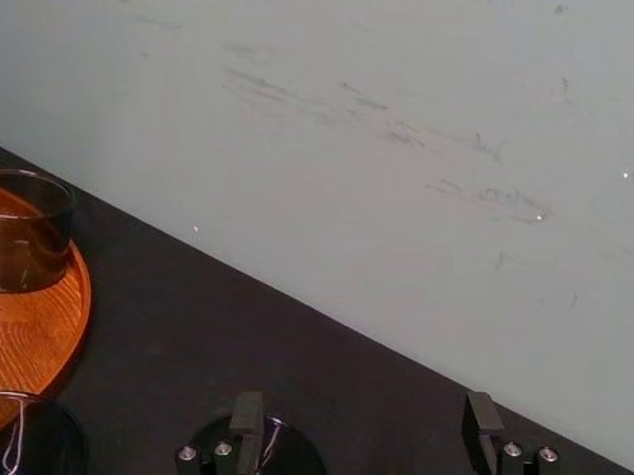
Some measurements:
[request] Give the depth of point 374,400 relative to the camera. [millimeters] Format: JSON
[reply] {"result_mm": 362}
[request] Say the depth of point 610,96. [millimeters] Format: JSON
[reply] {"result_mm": 333}
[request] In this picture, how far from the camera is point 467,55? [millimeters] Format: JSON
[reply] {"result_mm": 357}
